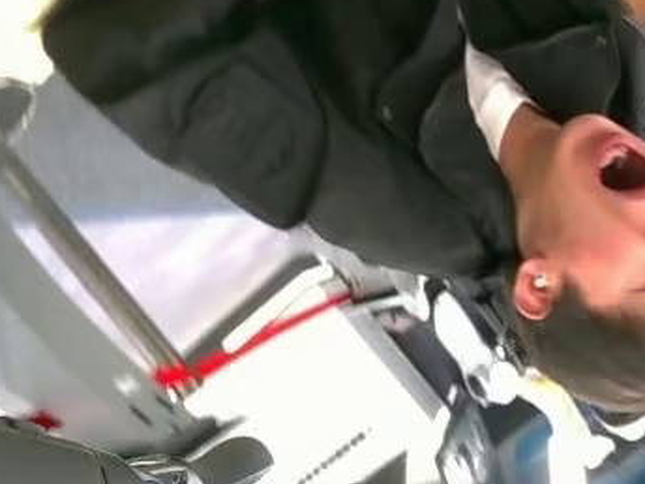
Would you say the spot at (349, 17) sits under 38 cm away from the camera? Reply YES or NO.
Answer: NO.
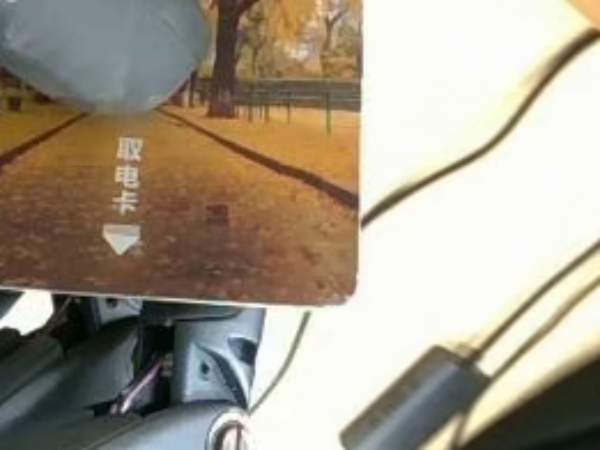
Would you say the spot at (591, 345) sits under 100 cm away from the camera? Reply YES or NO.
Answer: YES.
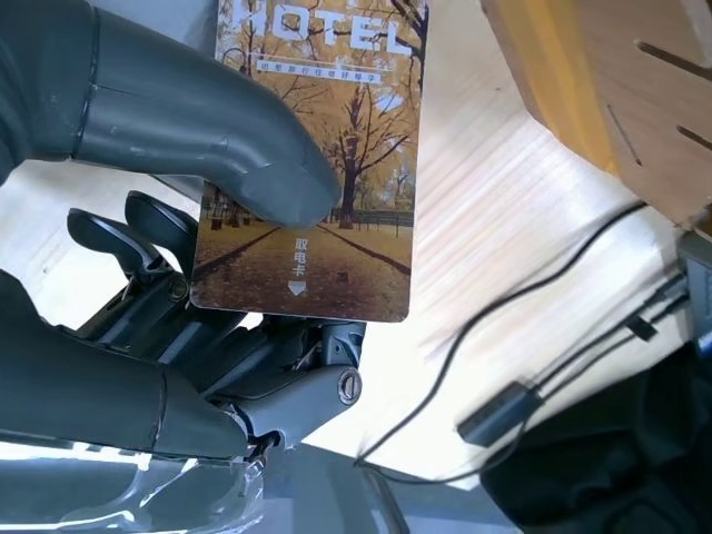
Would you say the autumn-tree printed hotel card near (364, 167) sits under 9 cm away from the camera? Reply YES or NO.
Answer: NO.
